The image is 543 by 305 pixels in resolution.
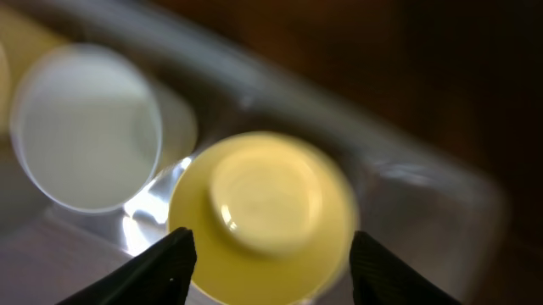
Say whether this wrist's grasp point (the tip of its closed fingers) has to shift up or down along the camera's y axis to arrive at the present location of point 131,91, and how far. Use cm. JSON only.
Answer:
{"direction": "up", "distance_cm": 6.3}

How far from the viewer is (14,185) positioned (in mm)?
227

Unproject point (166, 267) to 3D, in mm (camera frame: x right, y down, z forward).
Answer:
(-27, 31, 73)

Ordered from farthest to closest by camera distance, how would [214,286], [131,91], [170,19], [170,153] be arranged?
1. [170,19]
2. [214,286]
3. [170,153]
4. [131,91]

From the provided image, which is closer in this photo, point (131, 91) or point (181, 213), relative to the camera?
point (131, 91)

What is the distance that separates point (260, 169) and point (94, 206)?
0.382 ft

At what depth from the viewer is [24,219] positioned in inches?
9.07

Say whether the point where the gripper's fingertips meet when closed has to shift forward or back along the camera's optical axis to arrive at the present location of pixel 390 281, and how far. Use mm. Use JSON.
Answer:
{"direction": "back", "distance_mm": 30}

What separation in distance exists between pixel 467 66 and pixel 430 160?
0.08 metres

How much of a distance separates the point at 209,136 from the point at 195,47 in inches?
2.73

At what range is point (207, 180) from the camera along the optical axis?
0.21 meters

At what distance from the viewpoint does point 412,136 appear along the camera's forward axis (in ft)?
0.72

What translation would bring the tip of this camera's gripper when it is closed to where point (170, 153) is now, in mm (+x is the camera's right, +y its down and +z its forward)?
(-56, -33, 63)

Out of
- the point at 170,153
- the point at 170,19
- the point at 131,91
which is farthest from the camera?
the point at 170,19

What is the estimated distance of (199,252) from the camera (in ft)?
0.64

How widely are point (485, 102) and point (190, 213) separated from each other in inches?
9.55

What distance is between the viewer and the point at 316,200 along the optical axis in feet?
0.72

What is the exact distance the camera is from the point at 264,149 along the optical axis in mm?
211

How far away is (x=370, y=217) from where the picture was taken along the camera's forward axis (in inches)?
8.95

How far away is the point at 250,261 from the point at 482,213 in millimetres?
195

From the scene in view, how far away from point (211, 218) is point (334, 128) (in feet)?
0.39

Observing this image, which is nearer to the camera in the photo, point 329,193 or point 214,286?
point 214,286

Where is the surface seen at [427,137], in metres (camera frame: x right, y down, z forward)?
(0.126, -0.011, 0.219)

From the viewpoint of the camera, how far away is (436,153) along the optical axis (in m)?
0.22

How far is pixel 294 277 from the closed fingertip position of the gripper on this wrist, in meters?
0.13

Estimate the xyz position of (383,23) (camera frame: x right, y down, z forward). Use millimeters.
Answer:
(88, -98, 209)

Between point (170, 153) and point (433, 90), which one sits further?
point (433, 90)
